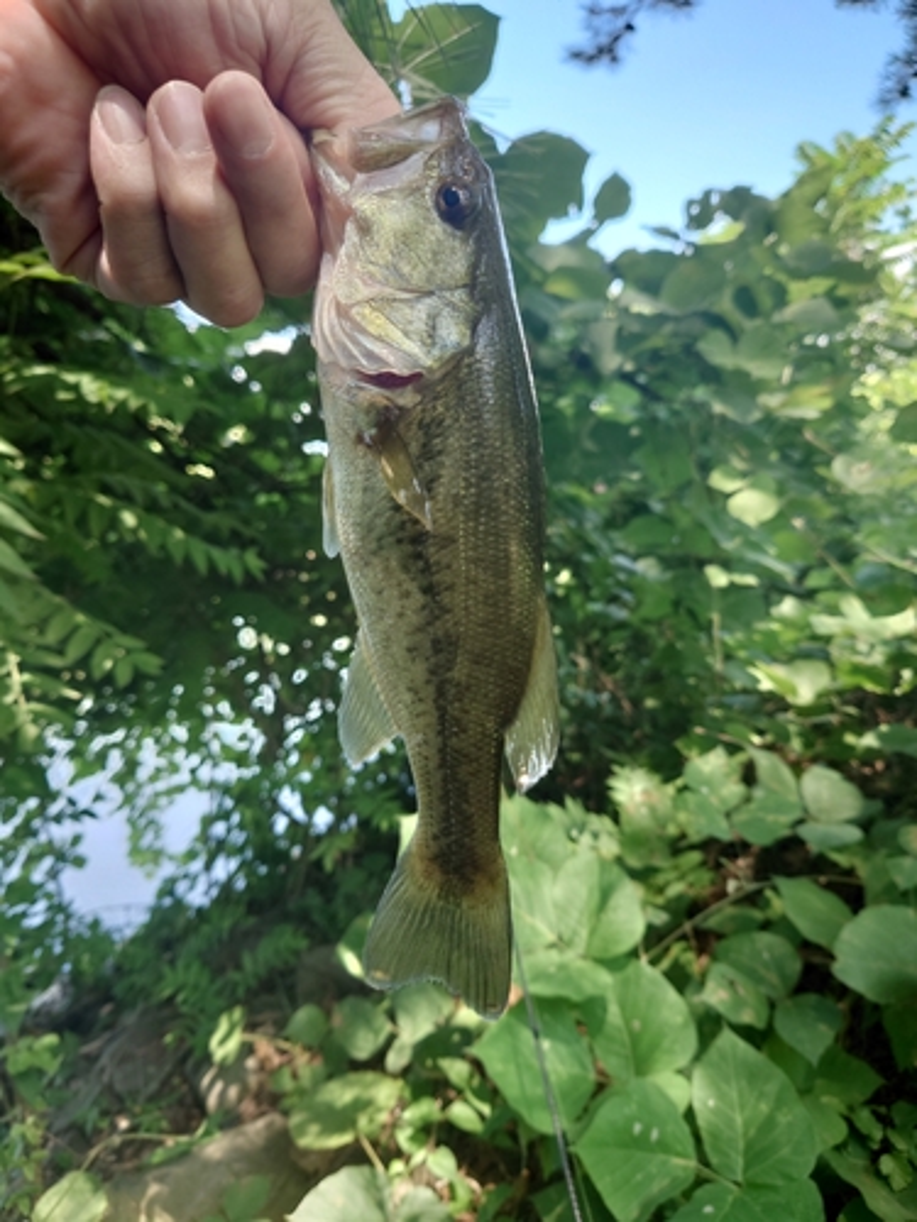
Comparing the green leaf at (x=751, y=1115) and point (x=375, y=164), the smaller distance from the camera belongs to point (x=375, y=164).
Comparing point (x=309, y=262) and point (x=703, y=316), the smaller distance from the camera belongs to point (x=309, y=262).
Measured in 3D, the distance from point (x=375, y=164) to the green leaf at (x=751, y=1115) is 57.1 cm.
